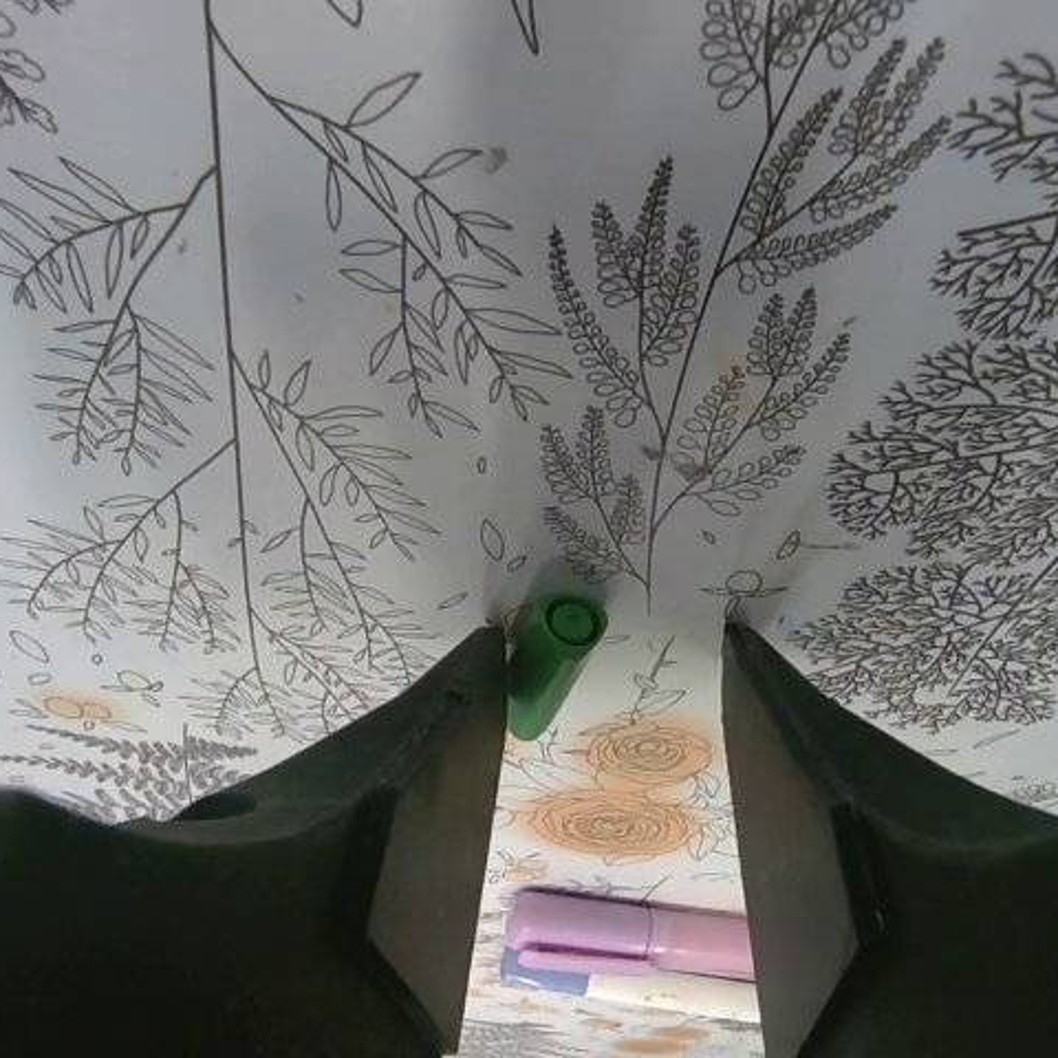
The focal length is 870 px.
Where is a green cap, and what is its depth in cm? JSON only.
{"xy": [563, 629], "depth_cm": 14.0}
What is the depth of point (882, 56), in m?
0.077
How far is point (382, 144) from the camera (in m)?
0.085
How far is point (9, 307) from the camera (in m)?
0.102
